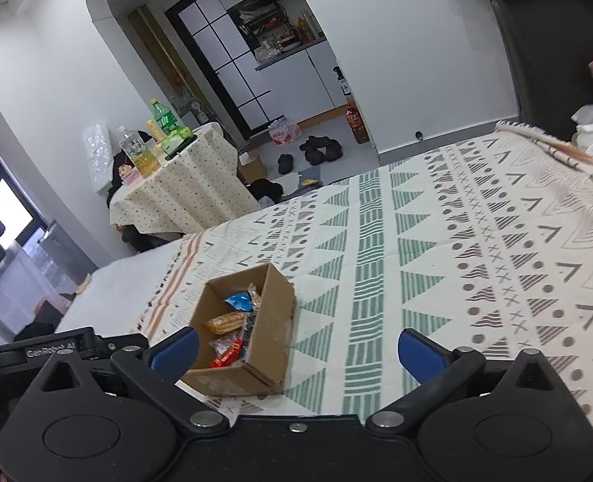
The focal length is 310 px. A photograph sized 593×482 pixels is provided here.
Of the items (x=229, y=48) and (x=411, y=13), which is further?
(x=229, y=48)

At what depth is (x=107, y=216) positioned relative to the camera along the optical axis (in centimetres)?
169.7

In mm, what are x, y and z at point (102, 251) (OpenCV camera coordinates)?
(-1214, 55, 1663)

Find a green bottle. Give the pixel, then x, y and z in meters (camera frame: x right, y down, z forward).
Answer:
(164, 117), at (-0.543, -0.517, 1.127)

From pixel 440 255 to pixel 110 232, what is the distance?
187.3 centimetres

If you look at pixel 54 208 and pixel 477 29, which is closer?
pixel 477 29

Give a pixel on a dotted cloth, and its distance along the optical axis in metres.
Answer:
[182,189], 1.065 metres

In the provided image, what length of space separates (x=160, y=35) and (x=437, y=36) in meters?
2.954

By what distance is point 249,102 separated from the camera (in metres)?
3.214

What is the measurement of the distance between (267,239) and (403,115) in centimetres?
118.2

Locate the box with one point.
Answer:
(248, 339)

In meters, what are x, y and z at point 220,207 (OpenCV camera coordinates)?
(-0.280, -0.125, 1.123)

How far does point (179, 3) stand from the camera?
2.439 metres

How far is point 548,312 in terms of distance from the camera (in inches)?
11.53

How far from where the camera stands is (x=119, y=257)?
1.710 meters

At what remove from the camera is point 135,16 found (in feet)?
7.912

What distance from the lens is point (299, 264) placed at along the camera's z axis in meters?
0.636

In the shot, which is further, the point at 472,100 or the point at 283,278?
the point at 472,100

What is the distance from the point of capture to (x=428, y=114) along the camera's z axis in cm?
146.3

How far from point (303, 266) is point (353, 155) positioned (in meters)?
1.493
